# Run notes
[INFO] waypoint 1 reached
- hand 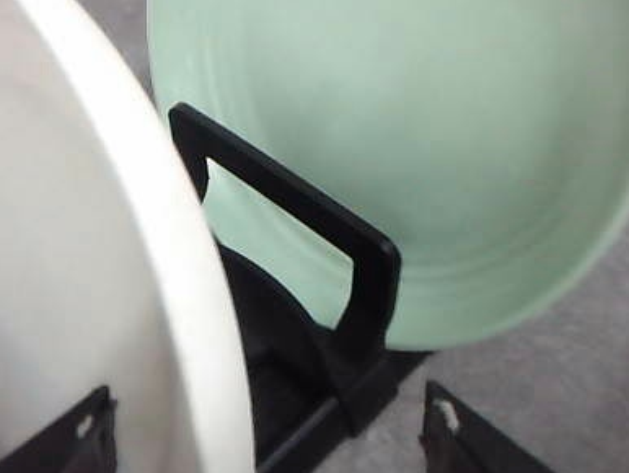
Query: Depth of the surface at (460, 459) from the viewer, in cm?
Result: Approx. 10.5 cm.
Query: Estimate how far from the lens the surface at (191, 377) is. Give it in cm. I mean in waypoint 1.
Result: Approx. 11.2 cm.
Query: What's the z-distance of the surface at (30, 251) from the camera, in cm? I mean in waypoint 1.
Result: Approx. 19.3 cm.
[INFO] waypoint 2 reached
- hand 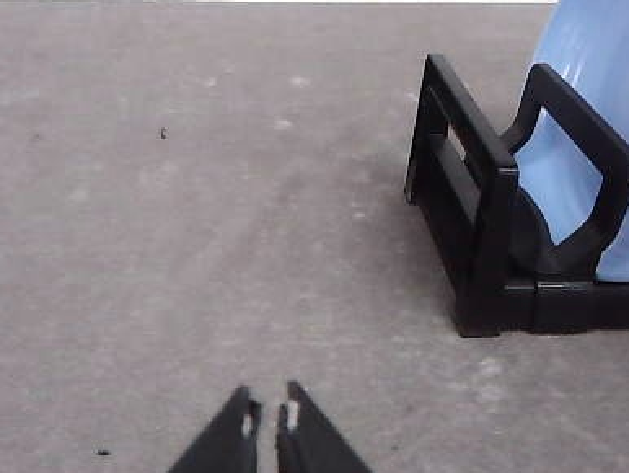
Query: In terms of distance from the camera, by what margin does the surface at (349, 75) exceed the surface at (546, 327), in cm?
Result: Approx. 23.5 cm.
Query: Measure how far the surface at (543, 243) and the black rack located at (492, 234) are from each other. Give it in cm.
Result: Approx. 4.7 cm.
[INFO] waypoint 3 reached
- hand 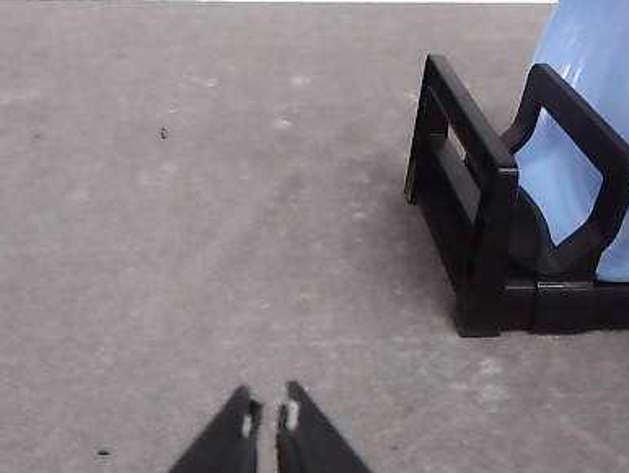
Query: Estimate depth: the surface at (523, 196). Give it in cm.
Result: Approx. 36.7 cm.
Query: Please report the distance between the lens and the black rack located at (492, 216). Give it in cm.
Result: Approx. 28.8 cm.
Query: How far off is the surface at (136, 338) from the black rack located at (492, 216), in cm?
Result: Approx. 15.1 cm.
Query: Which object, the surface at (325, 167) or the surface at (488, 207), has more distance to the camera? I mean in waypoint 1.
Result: The surface at (325, 167).
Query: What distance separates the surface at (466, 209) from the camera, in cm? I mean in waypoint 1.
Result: Approx. 25.3 cm.
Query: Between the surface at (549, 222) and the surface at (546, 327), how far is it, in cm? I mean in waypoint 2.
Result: Approx. 5.8 cm.
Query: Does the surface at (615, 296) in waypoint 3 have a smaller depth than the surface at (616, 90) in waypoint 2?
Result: Yes.
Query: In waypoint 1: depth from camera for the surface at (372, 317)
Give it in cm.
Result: Approx. 25.2 cm.
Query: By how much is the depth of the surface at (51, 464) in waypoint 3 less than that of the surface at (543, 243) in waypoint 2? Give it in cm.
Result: 8.2 cm.
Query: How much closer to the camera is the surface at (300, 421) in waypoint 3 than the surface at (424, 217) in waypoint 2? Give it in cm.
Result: 28.0 cm.
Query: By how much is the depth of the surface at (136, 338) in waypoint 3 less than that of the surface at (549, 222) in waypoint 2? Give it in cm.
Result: 5.1 cm.
